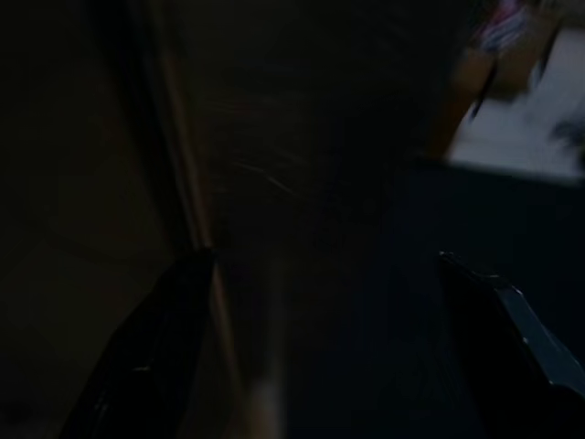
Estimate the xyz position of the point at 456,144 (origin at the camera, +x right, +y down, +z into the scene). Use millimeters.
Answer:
(348, -159, 809)

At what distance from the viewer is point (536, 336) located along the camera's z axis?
0.069 metres

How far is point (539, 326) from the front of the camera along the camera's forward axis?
72 millimetres

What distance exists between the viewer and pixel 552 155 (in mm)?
818

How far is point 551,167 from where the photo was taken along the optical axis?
806 mm

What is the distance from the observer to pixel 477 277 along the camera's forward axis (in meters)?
0.089

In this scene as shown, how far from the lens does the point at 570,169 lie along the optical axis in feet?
2.628

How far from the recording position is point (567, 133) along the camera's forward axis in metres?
0.807

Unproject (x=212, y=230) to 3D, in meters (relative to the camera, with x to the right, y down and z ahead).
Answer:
(-0.022, 0.003, 0.101)

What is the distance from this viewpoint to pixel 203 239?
0.100 meters

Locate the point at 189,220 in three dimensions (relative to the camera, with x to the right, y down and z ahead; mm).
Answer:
(-27, 1, 95)

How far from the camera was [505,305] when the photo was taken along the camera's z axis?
75 mm
